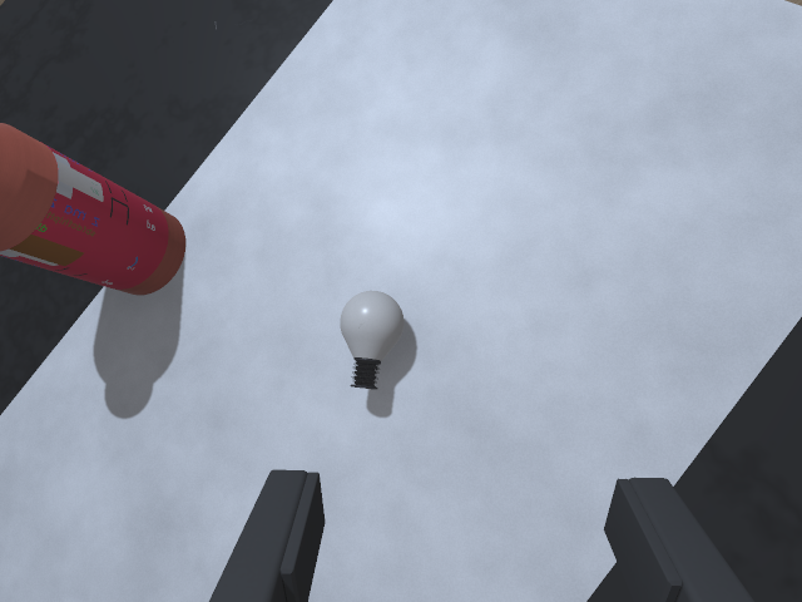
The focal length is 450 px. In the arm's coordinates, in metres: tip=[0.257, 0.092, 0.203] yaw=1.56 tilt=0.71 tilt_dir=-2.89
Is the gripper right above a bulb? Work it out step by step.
Bulb: pixel (370, 332)
Where the gripper would land if lowered straight down: (495, 450)
Gap right in the image ≈ -0.055 m
Gap up in the image ≈ 0.052 m
Image right, in the arm's axes = (cos(yaw), sin(yaw)) = (cos(1.56), sin(1.56)) = (0.011, 1.000)
Image up, in the arm's axes = (-sin(yaw), cos(yaw)) = (-1.000, 0.011)
Move = gap right × image right + gap up × image up = -0.055 × (0.011, 1.000) + 0.052 × (-1.000, 0.011) = (-0.053, -0.054) m
Goal = tip + move = (0.257, 0.092) + (-0.053, -0.054) = (0.204, 0.038) m
Distance to move = √((-0.053)² + (-0.054)²) = 0.076 m
Lined up (within 0.02 m)? 0.076 ≥ 0.02, so no
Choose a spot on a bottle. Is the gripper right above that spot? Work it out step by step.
Bottle: pixel (82, 221)
Where the gripper would land if lowered straight down: (495, 450)
Gap right in the image ≈ -0.191 m
Gap up in the image ≈ 0.104 m
Image right, in the arm's axes = (cos(yaw), sin(yaw)) = (cos(1.56), sin(1.56)) = (0.011, 1.000)
Image up, in the arm's axes = (-sin(yaw), cos(yaw)) = (-1.000, 0.011)
Move = gap right × image right + gap up × image up = -0.191 × (0.011, 1.000) + 0.104 × (-1.000, 0.011) = (-0.106, -0.190) m
Goal = tip + move = (0.257, 0.092) + (-0.106, -0.190) = (0.151, -0.098) m
Distance to move = √((-0.106)² + (-0.190)²) = 0.218 m
Lined up (within 0.02 m)? 0.218 ≥ 0.02, so no
